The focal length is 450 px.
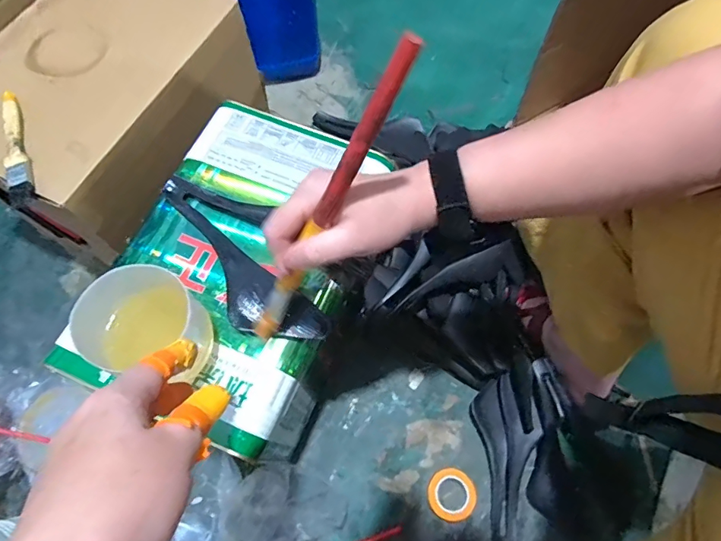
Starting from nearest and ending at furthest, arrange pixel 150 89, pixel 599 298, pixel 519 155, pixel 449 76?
pixel 519 155 → pixel 599 298 → pixel 150 89 → pixel 449 76

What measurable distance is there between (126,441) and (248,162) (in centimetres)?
36.7

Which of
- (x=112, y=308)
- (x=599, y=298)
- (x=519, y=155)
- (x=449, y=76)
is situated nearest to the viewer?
(x=519, y=155)

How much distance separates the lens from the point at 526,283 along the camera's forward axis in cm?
66.3

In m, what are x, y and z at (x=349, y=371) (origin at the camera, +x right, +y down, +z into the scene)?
(-0.016, 0.143, 0.639)

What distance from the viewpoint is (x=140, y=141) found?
1.780 feet

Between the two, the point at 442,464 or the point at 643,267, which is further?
the point at 442,464

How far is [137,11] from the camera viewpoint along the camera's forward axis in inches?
22.60

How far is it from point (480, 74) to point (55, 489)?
0.93 metres

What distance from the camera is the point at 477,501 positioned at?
23.08 inches

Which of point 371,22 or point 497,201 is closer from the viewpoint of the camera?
point 497,201

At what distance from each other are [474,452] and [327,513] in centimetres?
20.8

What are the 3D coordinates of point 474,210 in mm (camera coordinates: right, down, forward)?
(79, -42, 311)

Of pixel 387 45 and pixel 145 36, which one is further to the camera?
pixel 387 45

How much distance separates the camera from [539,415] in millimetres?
585

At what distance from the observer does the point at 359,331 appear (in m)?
0.63

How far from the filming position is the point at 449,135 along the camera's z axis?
771 millimetres

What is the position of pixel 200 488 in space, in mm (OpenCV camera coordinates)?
(-200, 273, 565)

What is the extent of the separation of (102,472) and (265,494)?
0.43 metres

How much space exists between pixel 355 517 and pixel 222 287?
349 millimetres

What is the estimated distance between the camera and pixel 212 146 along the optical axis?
0.51 metres

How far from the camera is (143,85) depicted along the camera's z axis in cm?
54.4

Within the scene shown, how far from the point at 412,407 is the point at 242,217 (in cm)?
35.3
